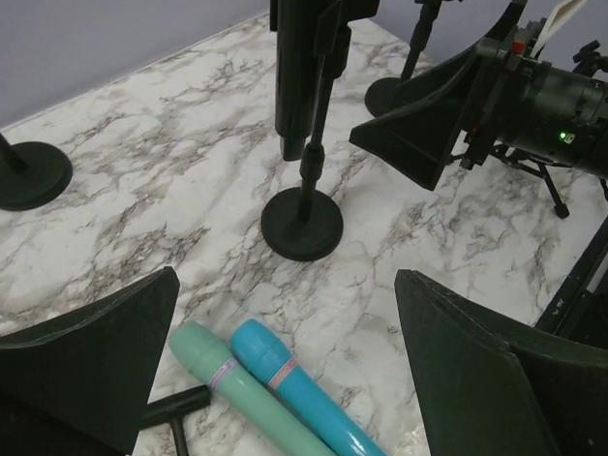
Report the point-to-point distance between point <242, 156> and point <152, 41>. Measure in cm.
Answer: 27.8 centimeters.
What's the distance from my viewpoint to point <18, 267>, in cm?
Answer: 44.5 centimeters.
From this vantage point, how far off is point <365, 196>, in cm?
Answer: 54.8 centimeters.
Can you tell me which is farther away, point <473, 157> or point <452, 392>?
Answer: Point <473, 157>.
